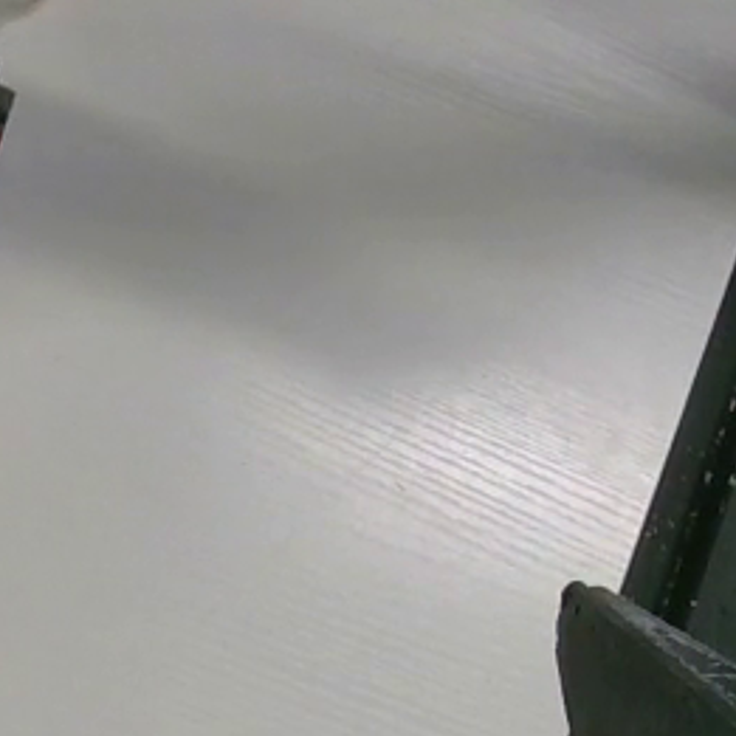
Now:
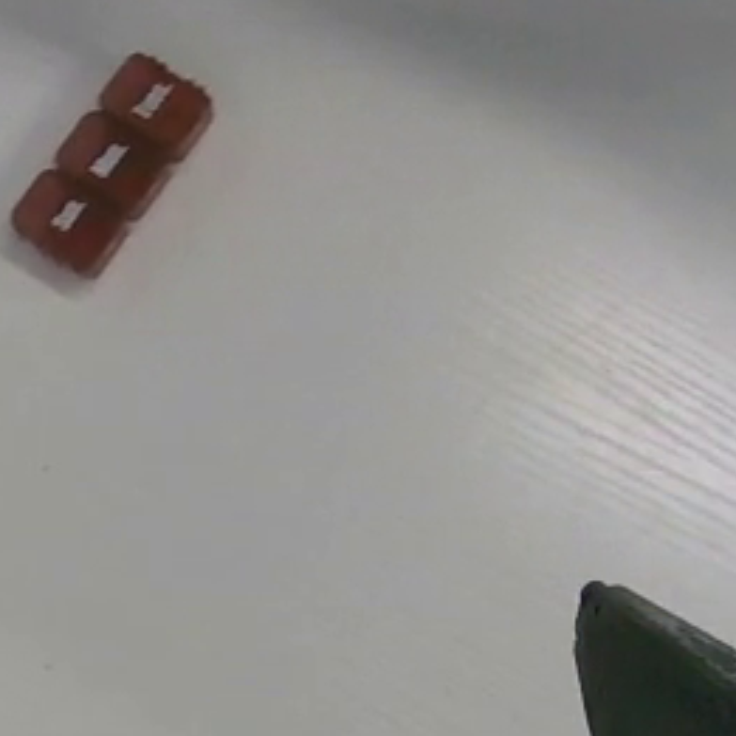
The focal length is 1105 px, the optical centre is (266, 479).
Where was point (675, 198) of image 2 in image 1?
[443, 321]
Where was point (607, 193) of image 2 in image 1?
[383, 320]
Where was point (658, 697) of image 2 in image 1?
on the gripper
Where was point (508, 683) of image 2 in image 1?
out of view
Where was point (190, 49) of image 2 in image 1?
out of view
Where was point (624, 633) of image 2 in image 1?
on the gripper
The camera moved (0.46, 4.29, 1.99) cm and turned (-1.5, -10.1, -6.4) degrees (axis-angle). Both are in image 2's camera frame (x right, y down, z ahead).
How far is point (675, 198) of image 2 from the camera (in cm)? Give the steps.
In image 1: (443, 321)
Lens distortion: small
Without the rotation = (443, 321) rotated by (1.5, 10.1, 6.4) degrees = (671, 316)
Disparity in y = 316 - 198 = 118 px
Pixels from centre = 316 - 479 = -163 px
Depth = (focal length * move down - pixels from centre * move ahead) / disparity = (1105 * 4.29 - (-163) * 1.99) / 118 = (4740.45 - (-324.37)) / 118 = 5064.82 / 118 = 42.9 cm
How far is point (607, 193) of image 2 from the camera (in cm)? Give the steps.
In image 1: (383, 320)
Lens distortion: small
Without the rotation = (383, 320) rotated by (1.5, 10.1, 6.4) degrees = (606, 310)
Disparity in y = 310 - 193 = 117 px
Pixels from centre = 310 - 479 = -169 px
Depth = (focal length * move down - pixels from centre * move ahead) / disparity = (1105 * 4.29 - (-169) * 1.99) / 117 = (4740.45 - (-336.31)) / 117 = 5076.76 / 117 = 43.4 cm
